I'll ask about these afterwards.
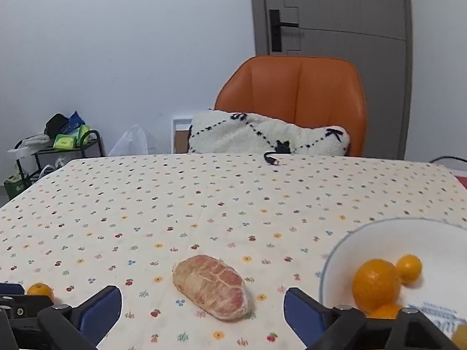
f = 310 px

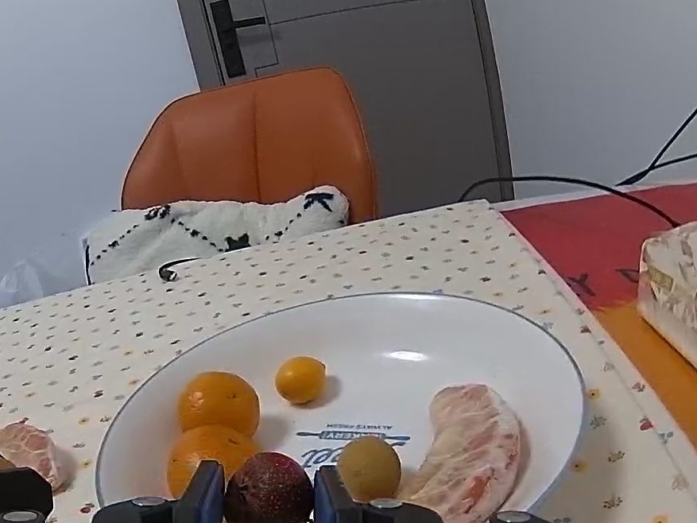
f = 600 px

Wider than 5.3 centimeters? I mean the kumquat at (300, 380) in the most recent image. No
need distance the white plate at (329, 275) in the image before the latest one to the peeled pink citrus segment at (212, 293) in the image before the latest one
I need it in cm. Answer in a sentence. They're about 8.6 centimeters apart.
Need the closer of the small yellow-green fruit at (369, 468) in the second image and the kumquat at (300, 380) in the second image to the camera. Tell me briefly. Closer: the small yellow-green fruit
